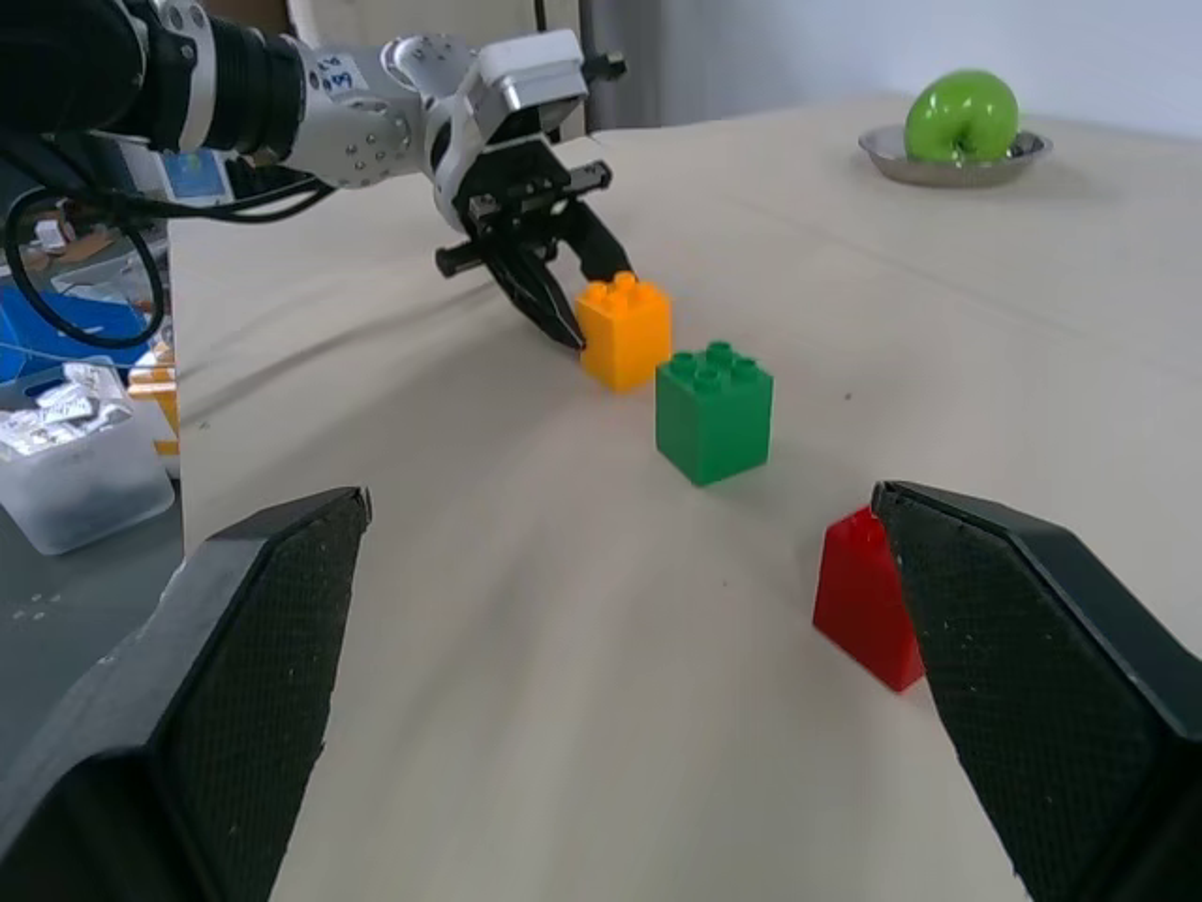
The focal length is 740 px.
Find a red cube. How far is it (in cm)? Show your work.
Pixel: (861, 615)
Opposite edges: (834, 525), (878, 676)
Apparent size = sqrt((878 - 834)^2 + (676 - 525)^2) = 157 px
Real size: about 4.2 cm
Depth = focal length * real size / apparent size = 740 * 4.2 / 157 = 19.8 cm
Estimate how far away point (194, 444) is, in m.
0.318
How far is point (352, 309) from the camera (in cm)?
43.2
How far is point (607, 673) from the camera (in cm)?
20.6
